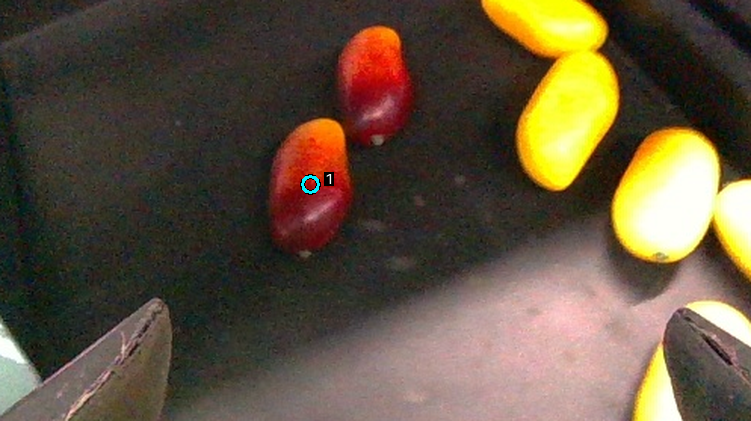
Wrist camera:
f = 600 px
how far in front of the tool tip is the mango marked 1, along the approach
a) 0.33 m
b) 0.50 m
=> a) 0.33 m
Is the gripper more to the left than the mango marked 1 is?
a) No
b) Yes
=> a) No
